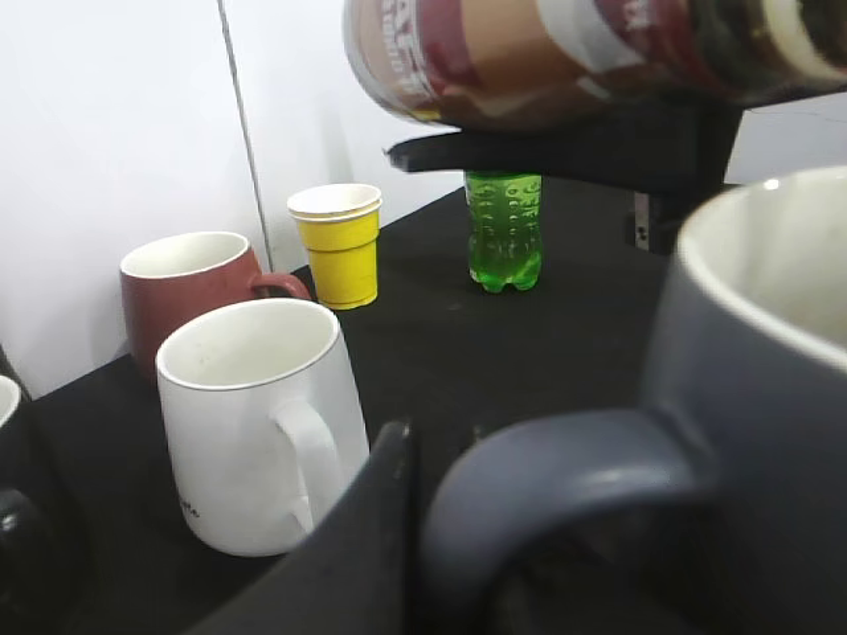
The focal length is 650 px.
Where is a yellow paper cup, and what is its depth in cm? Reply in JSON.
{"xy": [336, 217], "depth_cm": 47.8}
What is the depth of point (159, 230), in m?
0.481
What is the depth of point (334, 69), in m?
0.607
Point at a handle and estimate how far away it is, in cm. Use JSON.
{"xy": [301, 423], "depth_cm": 24.6}
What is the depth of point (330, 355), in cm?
27.5
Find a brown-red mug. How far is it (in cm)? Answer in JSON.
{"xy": [180, 277], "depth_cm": 37.7}
